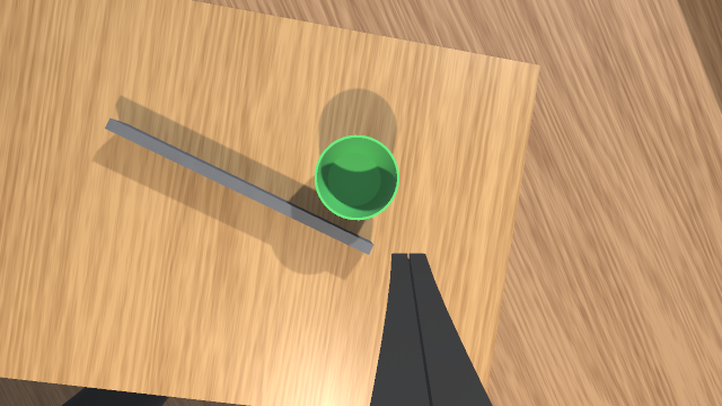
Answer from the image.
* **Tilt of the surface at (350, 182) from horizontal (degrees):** 0
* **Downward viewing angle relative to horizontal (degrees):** 86
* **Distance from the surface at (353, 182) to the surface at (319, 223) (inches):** 2
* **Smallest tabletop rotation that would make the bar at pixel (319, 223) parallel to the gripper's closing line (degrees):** 26
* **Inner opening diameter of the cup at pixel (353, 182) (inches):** 2
